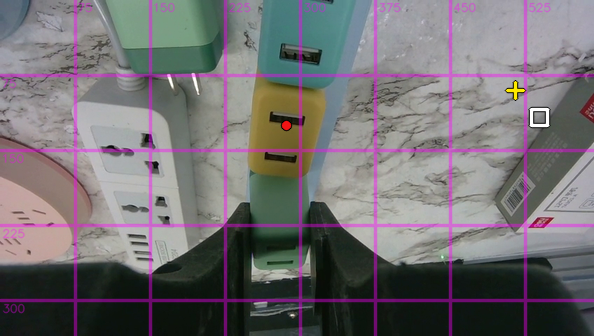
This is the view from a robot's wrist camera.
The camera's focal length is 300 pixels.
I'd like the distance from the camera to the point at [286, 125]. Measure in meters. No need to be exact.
~0.11 metres
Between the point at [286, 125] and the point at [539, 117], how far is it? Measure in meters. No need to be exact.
~0.18 metres
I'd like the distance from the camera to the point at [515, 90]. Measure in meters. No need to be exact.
~0.18 metres
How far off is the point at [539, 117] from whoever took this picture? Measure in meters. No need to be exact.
~0.20 metres
